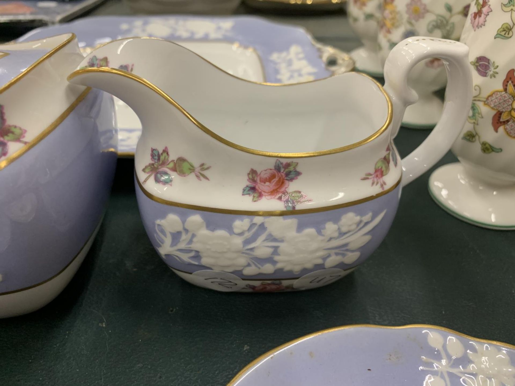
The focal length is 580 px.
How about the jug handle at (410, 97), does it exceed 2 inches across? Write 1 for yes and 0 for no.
0

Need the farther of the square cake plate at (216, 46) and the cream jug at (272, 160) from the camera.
square cake plate

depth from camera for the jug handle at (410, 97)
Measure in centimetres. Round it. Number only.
19

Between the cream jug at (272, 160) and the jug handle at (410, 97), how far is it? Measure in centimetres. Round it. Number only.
5

